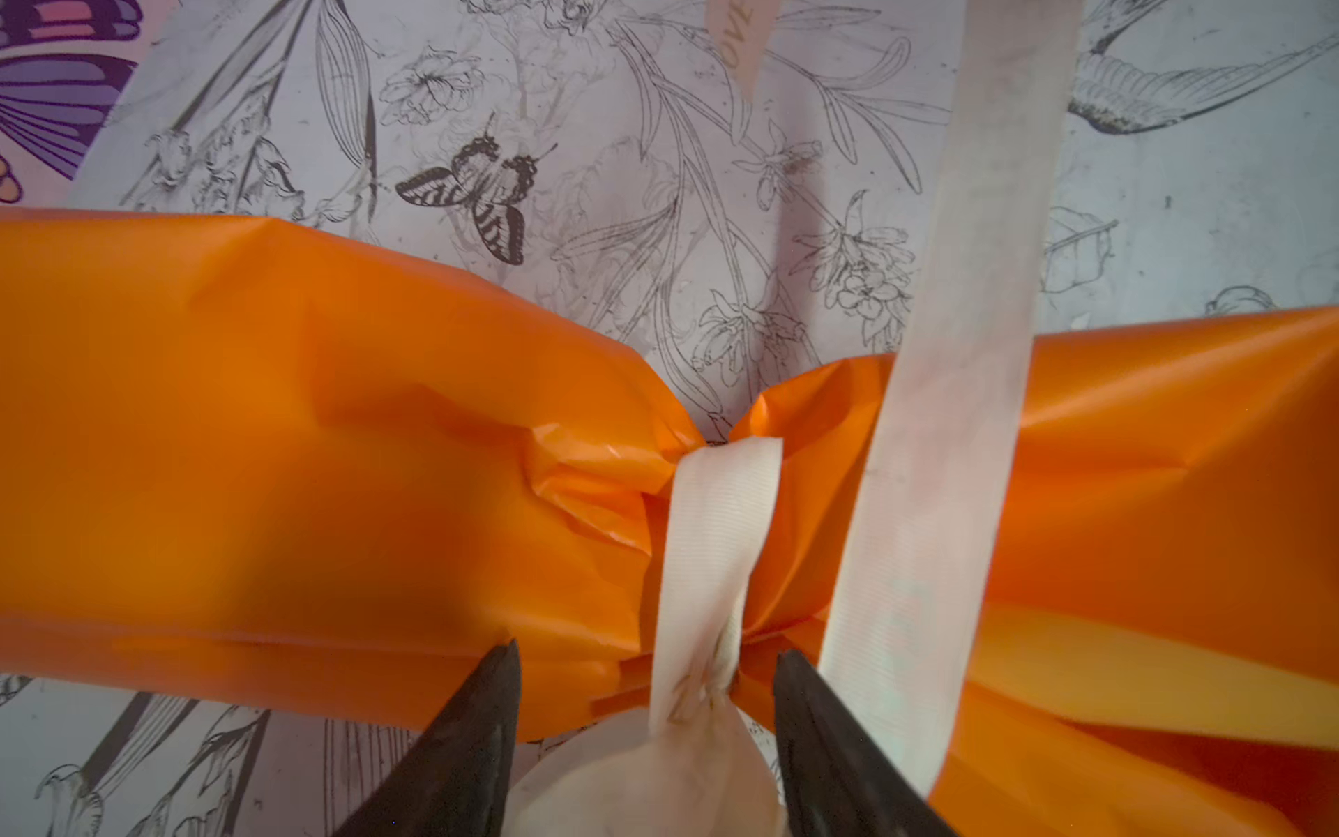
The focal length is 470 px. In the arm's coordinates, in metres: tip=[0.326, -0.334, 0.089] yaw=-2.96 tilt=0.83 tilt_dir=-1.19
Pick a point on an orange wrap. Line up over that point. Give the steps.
Orange wrap: pixel (337, 472)
Where the gripper would land: (648, 672)
Offset right in the picture ~ -0.072 m
Offset up in the picture ~ 0.041 m
Picture right, in the arm's axes = (cos(yaw), sin(yaw)) = (cos(-2.96), sin(-2.96)) = (-0.984, -0.181)
Picture up, in the arm's axes = (-sin(yaw), cos(yaw)) = (0.181, -0.984)
Move = offset right * picture right + offset up * picture up = -0.072 * (-0.984, -0.181) + 0.041 * (0.181, -0.984) = (0.078, -0.027) m
New position = tip + move = (0.326, -0.334) + (0.078, -0.027) = (0.404, -0.361) m
Distance to move = sqrt(0.078**2 + (-0.027)**2) = 0.083 m
Lined up before the move (within 0.02 m)? 0.083 >= 0.02, so no
